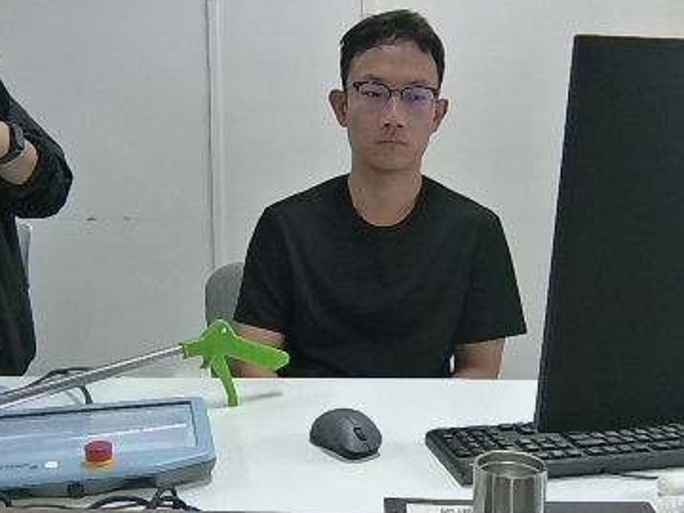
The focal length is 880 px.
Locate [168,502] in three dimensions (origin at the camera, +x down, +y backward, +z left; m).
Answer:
(0.252, -0.881, 0.178)

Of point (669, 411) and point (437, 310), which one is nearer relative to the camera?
point (669, 411)

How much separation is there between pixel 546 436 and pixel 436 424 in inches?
5.94

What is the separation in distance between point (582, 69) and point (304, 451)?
1.881ft

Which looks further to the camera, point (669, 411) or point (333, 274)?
point (333, 274)

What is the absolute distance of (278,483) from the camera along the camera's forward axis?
3.098 ft

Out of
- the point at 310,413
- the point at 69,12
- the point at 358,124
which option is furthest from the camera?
the point at 69,12

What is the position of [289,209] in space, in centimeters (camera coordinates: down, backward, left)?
(-8.2, -157.1, 9.3)

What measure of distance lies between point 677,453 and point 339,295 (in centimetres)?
65.6

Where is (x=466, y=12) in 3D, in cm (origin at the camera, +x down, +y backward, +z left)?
(-68.0, -252.2, -34.7)

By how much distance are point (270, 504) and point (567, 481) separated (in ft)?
1.08

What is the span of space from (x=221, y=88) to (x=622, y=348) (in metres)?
1.97

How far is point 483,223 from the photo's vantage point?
1536 mm

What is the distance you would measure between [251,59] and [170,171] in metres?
0.39

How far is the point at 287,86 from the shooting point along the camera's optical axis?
252.1 cm

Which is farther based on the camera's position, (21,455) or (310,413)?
(310,413)

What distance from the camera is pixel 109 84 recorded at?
8.255 feet

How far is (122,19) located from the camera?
2498 millimetres

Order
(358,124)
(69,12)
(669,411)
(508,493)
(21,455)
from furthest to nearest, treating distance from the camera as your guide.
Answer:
(69,12) → (358,124) → (21,455) → (669,411) → (508,493)

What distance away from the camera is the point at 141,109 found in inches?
99.34

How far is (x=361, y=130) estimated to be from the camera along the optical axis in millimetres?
1495

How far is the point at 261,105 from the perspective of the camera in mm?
2525

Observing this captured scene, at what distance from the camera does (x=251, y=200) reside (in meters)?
2.55
